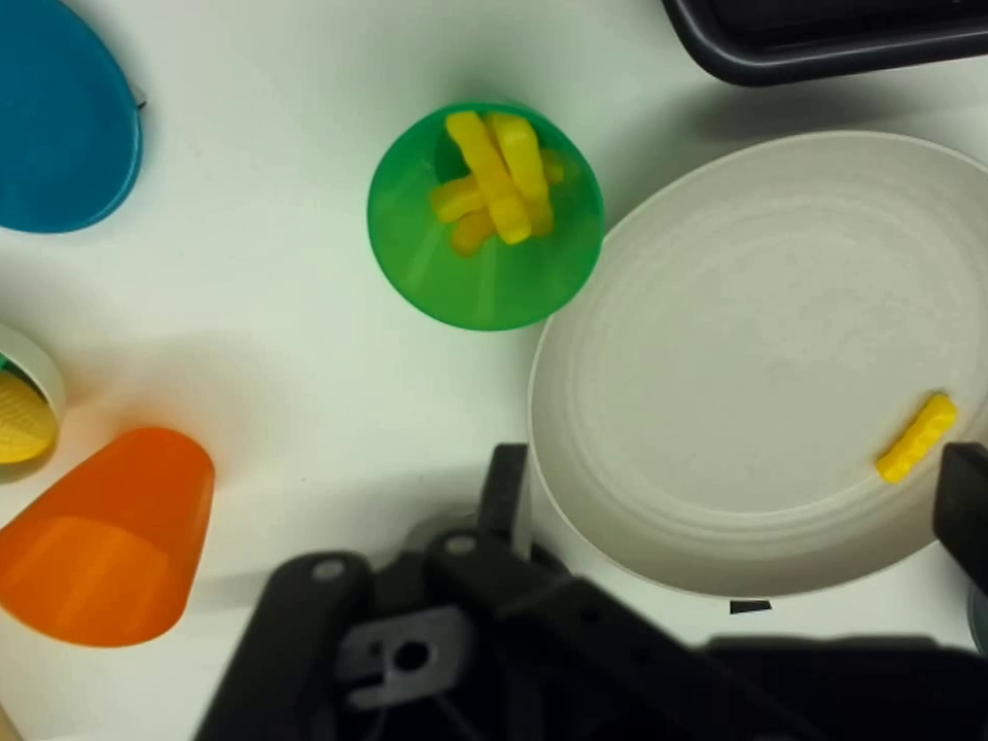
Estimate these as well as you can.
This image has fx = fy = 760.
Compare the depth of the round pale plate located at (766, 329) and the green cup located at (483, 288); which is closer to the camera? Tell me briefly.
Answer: Going with the green cup.
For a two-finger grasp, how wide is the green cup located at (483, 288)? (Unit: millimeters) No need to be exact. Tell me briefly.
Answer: Roughly 81mm.
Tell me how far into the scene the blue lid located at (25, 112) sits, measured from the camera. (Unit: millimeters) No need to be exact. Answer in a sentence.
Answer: I'd say 288mm.
